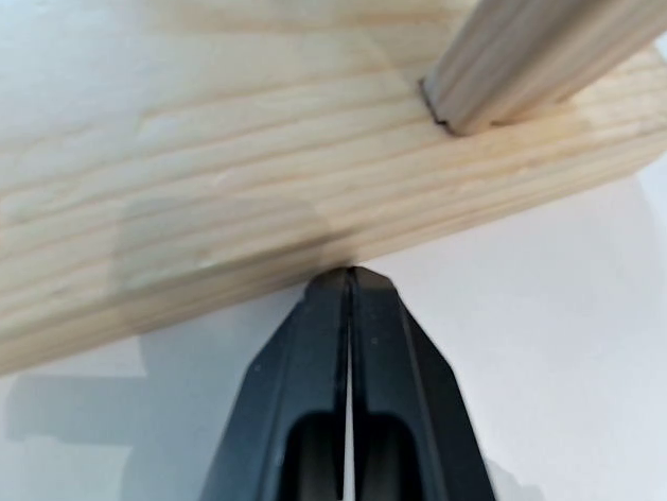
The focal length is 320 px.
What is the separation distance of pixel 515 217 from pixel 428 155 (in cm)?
5.5

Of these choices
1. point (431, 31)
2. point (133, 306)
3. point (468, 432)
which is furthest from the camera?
point (431, 31)

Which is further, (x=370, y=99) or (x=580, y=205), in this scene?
(x=580, y=205)

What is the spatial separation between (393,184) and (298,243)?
0.095 ft

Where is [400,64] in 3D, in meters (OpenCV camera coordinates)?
(0.019, -0.053, 0.094)

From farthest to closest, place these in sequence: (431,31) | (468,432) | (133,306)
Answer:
(431,31) > (133,306) > (468,432)

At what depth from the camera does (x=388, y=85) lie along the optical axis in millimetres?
91

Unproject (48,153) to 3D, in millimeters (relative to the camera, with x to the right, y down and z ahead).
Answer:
(-63, -21, 73)

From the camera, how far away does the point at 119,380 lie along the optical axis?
3.34 inches

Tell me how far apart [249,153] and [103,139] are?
0.106 feet

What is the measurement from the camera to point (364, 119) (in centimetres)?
8.7

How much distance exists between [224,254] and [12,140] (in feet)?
0.177

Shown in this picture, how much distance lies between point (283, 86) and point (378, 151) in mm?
30

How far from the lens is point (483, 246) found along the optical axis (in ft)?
0.369

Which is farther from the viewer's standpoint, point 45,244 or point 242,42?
point 242,42

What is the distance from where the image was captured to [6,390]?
0.083 m

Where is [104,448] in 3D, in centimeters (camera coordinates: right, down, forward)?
(-5.8, 5.0, 8.0)

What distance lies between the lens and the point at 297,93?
0.284 feet

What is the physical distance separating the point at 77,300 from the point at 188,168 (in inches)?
1.41

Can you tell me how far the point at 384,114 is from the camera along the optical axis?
8.8cm

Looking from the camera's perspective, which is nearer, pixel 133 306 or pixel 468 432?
pixel 468 432

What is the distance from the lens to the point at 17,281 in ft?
0.214

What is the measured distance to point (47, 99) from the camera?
77 mm
